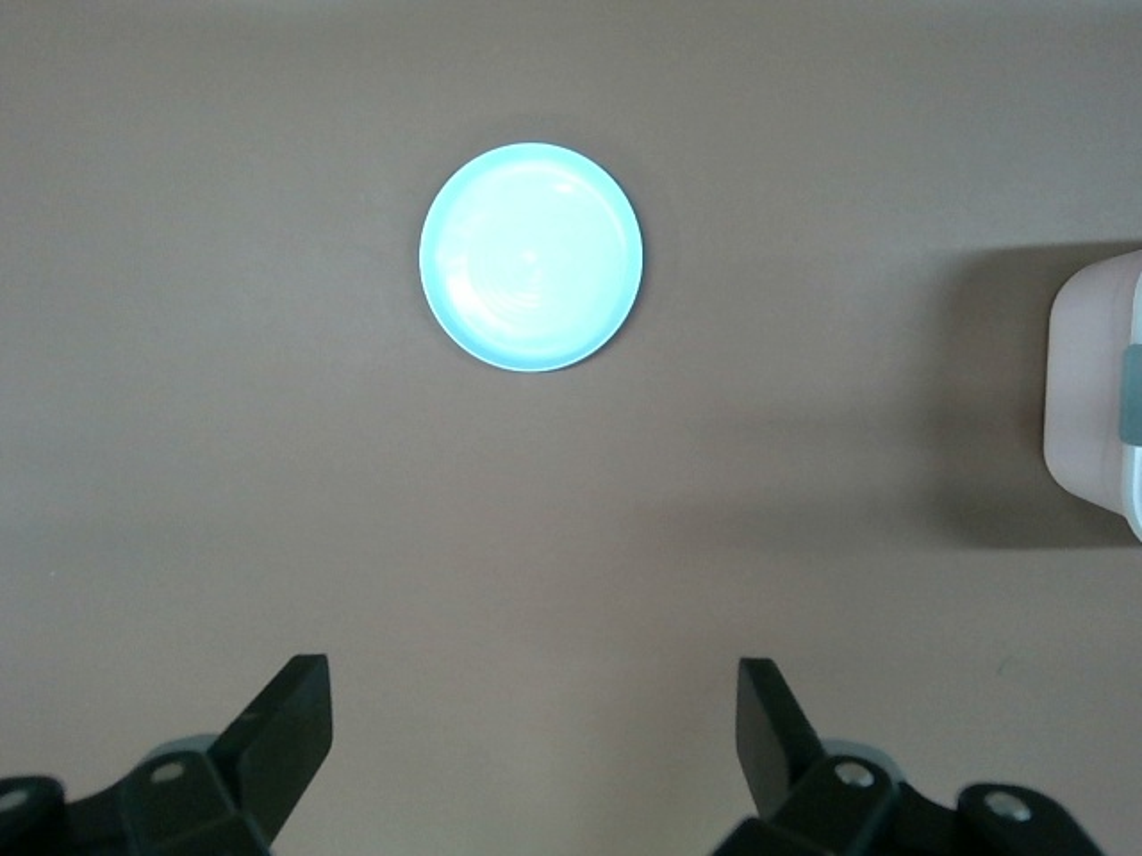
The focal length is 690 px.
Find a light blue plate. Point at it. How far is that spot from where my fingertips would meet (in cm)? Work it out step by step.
Where the fingertips would meet: at (533, 696), depth ≈ 16.4 cm
Light blue plate: at (529, 239), depth ≈ 58.2 cm
Ahead = object depth - fingertip depth = 58.2 - 16.4 = 41.8 cm
Right of the fingertips ≈ -3.0 cm
Down from the fingertips ≈ -22.7 cm
Straight-line distance = √(ahead² + right² + down²) = √(41.8² + (-3.0)² + (-22.7)²) = 47.7 cm
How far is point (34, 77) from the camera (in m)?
0.592
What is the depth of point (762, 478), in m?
0.604
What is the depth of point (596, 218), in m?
0.574
